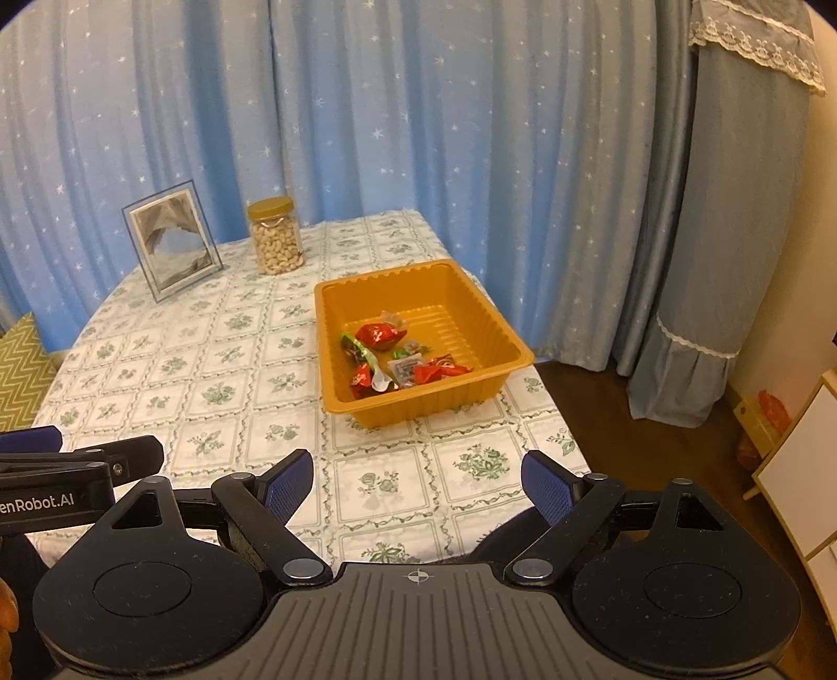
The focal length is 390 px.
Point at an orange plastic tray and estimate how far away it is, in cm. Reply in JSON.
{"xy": [449, 315], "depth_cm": 57.4}
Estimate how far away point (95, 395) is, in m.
0.48
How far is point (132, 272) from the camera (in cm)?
83.4
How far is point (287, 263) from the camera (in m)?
0.72
